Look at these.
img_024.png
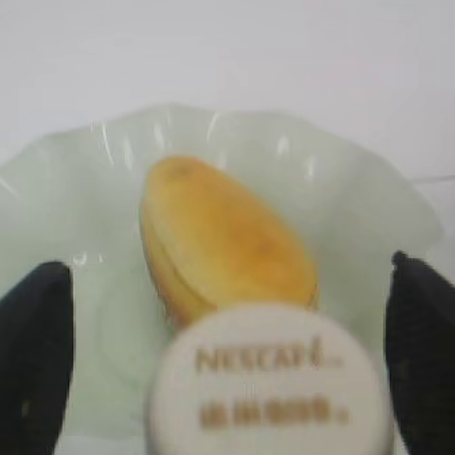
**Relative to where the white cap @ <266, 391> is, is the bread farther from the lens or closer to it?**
Farther

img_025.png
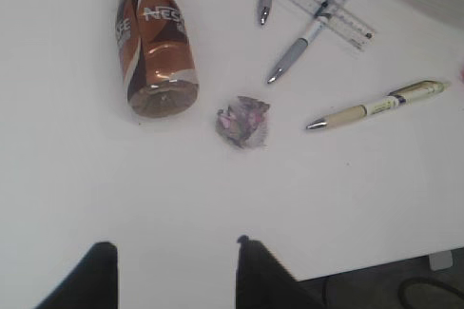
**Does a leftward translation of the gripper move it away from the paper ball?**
Yes

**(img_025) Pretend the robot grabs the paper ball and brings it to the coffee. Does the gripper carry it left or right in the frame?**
Left

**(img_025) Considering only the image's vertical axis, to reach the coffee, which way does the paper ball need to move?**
Up

